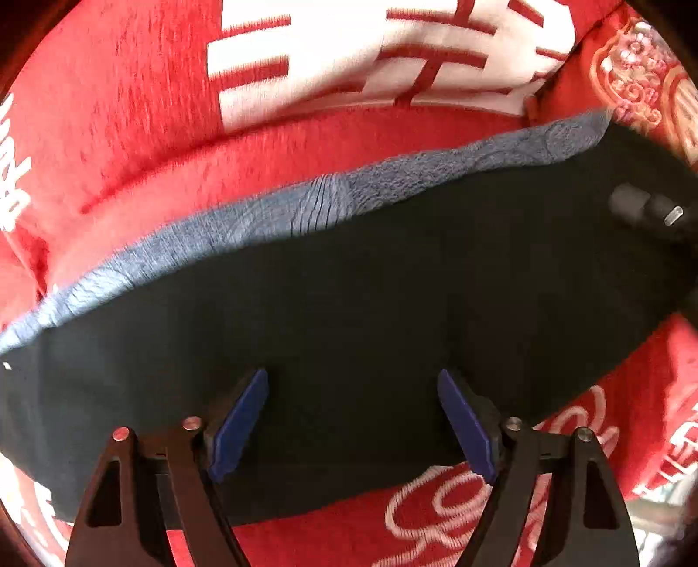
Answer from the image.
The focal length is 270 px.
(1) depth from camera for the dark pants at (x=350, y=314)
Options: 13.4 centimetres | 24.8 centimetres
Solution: 13.4 centimetres
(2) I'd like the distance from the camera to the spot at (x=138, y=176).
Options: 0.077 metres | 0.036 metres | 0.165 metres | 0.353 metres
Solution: 0.165 metres
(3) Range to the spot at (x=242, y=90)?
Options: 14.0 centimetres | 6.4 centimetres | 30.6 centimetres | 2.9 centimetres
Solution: 14.0 centimetres
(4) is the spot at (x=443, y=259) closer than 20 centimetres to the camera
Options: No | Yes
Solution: Yes
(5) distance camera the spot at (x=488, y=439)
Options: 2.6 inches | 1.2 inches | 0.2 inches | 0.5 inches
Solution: 2.6 inches
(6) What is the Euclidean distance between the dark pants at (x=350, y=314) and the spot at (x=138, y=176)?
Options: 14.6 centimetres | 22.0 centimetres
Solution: 22.0 centimetres
